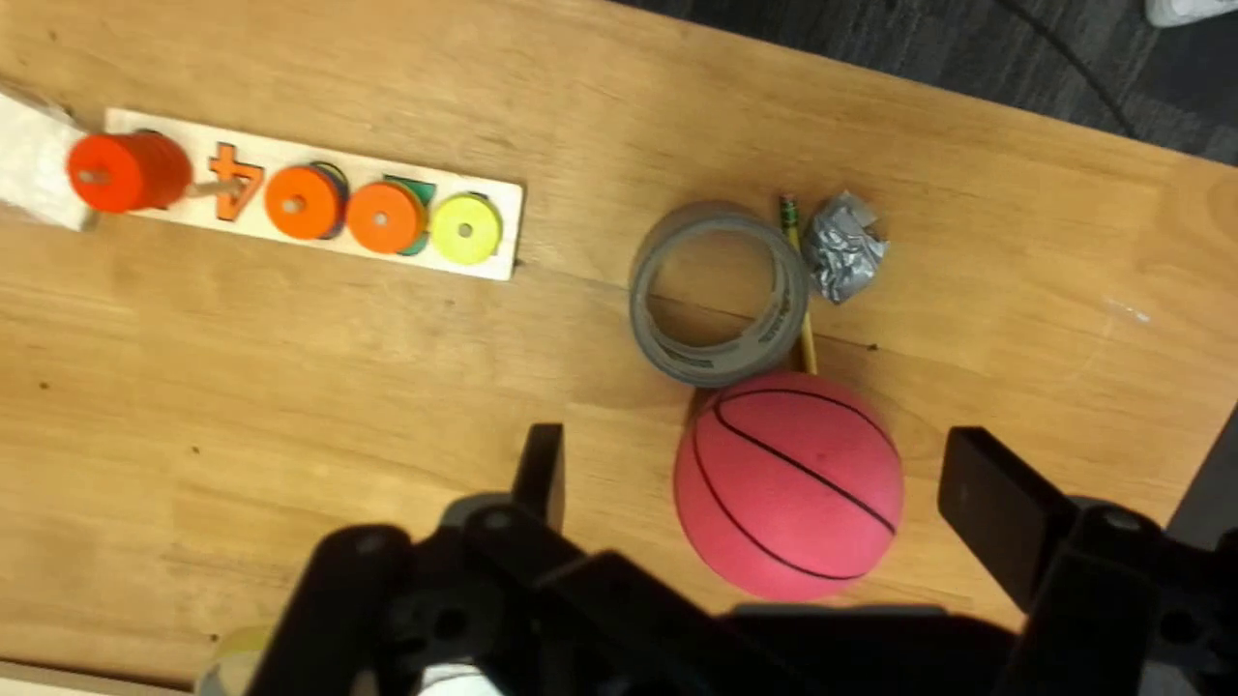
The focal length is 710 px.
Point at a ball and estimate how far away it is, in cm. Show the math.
Position in the image: (788, 470)
Edges: (674, 486), (902, 486)
Span in the image = 902 - 674 = 228 px
Physical span ≈ 11.0 cm
Distance = focal length * physical span / span in the image = 710 * 11.0 / 228 = 34.3 cm
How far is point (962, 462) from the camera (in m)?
0.153
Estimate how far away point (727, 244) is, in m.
0.394
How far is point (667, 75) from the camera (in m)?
0.372
